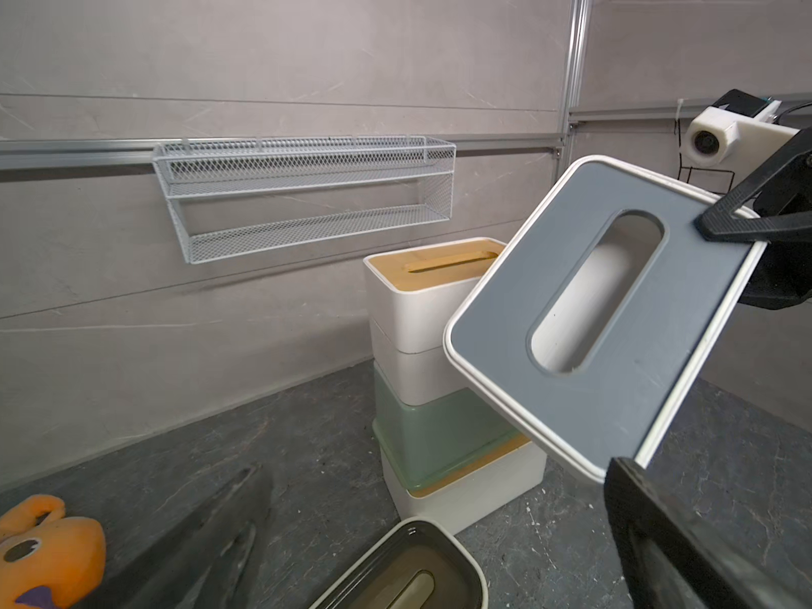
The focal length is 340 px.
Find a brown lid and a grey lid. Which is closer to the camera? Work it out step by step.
Brown lid: pixel (416, 269), depth: about 34.6 cm
Grey lid: pixel (588, 400), depth: about 17.1 cm
Comparison: 17.1 < 34.6
Closer to the camera: grey lid
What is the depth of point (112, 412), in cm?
55.5
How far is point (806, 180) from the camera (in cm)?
18.8
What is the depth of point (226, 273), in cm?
58.4
